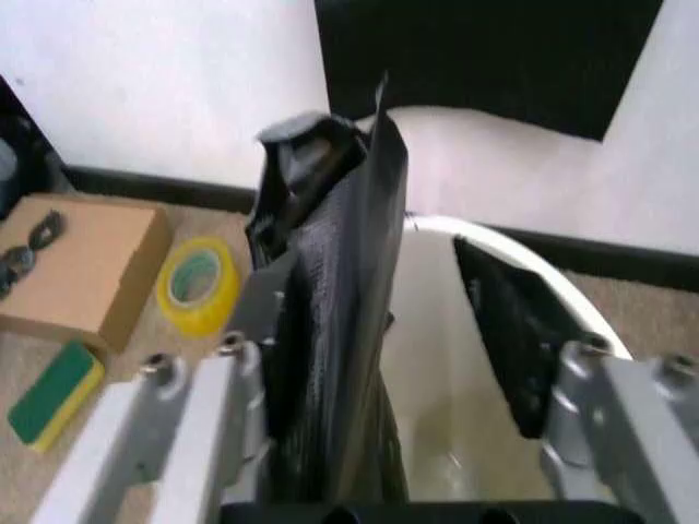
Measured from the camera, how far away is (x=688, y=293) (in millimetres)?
498

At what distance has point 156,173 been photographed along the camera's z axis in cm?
66.6

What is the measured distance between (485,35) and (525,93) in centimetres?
6.5

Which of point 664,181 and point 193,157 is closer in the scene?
point 664,181

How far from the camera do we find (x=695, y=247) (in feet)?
1.51

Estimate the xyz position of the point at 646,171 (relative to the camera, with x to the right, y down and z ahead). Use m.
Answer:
(0.356, -0.083, 0.415)

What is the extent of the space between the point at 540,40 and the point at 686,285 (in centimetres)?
38.5

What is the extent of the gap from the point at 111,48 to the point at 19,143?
322 mm

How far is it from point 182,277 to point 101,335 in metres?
0.13

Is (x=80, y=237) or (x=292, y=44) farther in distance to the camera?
(x=80, y=237)

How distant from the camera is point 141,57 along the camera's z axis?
50.7cm

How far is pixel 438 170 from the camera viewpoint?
0.49 metres

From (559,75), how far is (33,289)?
0.76 meters

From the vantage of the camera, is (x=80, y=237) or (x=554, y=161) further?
(x=80, y=237)

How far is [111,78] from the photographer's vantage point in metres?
0.55

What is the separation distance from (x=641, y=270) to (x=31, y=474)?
873 millimetres

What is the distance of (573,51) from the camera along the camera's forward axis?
1.065 feet

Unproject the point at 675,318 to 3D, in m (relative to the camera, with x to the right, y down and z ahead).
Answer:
(0.455, 0.055, 0.484)

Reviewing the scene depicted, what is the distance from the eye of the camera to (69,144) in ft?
2.24

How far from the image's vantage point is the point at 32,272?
579mm

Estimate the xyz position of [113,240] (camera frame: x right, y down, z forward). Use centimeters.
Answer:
(-38.7, -3.0, 58.5)
